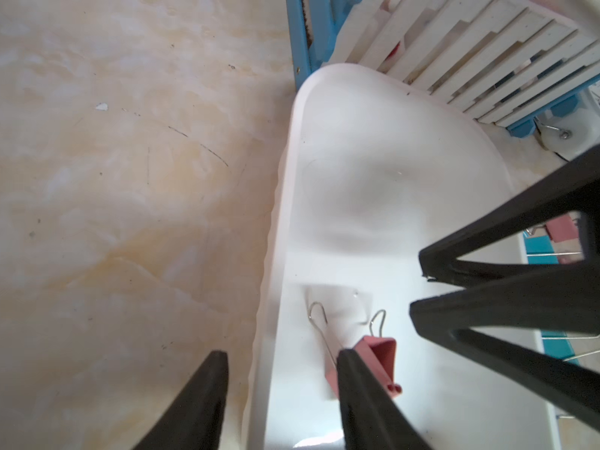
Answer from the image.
Give the depth of the surface at (59, 260) relative to the camera.
13cm.
Tell me the distance between the camera and the surface at (124, 414).
12cm.
Camera-to-surface at (453, 131) range?
19cm.
What's the front-to-back distance from the surface at (548, 423) to the surface at (303, 36), relative to the camera?
7cm.
Say which is more distant from the camera: the surface at (558, 274) or the surface at (26, 89).
The surface at (26, 89).
Based on this photo, what's the distance between the surface at (59, 260) and the surface at (303, 36)?
23cm.
